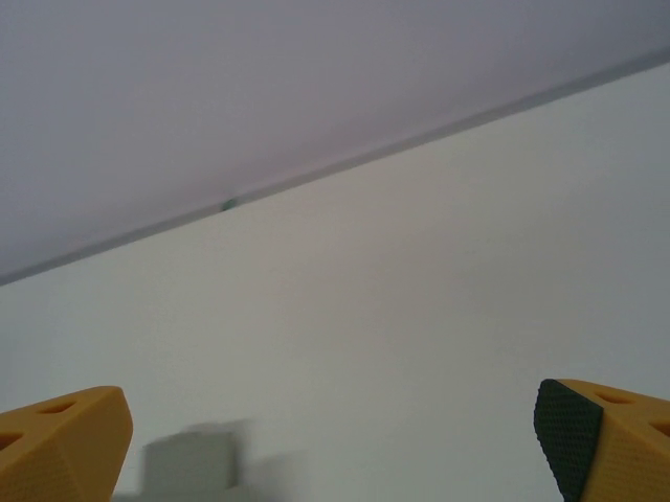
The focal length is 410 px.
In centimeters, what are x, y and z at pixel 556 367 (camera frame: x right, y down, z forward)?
(13.8, 7.4, 25.5)

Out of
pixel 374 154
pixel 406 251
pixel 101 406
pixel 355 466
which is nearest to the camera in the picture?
pixel 101 406

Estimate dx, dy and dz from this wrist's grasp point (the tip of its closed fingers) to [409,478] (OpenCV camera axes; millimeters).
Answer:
(43, 104, 154)

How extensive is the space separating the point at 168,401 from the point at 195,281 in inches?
4.94

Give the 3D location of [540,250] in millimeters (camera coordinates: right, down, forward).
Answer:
(153, 0, 306)

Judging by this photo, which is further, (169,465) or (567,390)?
(169,465)

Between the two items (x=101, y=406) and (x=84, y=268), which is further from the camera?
(x=84, y=268)

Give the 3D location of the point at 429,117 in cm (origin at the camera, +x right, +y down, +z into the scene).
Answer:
(10.0, -14.3, 44.0)

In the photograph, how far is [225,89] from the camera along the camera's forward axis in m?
0.418

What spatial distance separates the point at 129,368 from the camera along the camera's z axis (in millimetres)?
388

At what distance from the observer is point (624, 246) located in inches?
11.23

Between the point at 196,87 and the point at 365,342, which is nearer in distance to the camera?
the point at 365,342

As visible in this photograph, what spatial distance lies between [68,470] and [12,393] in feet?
1.558

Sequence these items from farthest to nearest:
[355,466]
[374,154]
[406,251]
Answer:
[374,154], [406,251], [355,466]

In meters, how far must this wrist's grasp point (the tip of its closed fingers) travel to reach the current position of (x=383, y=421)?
0.199

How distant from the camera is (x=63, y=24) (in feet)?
1.211

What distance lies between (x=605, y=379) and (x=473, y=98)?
29.5cm

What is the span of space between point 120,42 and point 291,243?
24.8 centimetres

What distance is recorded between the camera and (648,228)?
0.287 metres

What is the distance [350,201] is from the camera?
41.7 cm

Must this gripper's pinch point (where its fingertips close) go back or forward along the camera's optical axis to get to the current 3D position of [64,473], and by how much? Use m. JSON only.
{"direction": "back", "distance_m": 0.021}

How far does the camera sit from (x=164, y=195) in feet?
1.750

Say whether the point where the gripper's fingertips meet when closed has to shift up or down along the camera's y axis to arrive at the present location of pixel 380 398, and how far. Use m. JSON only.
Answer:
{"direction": "down", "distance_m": 0.068}

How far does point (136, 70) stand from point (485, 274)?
0.380m

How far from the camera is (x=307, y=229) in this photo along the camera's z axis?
1.357 feet

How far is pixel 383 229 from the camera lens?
0.377 m

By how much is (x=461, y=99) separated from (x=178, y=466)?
422 mm
